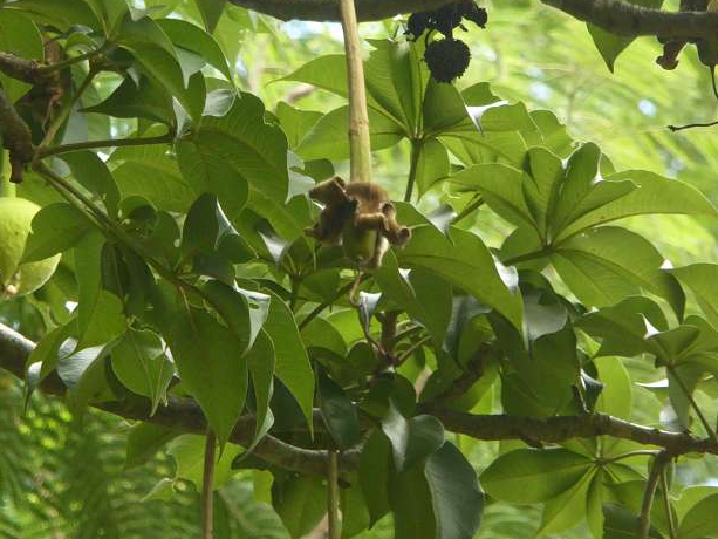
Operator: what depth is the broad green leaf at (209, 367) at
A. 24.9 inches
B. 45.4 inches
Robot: B
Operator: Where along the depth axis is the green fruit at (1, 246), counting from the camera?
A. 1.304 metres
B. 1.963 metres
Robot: A
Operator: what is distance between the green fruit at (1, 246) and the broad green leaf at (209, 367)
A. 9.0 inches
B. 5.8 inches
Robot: A
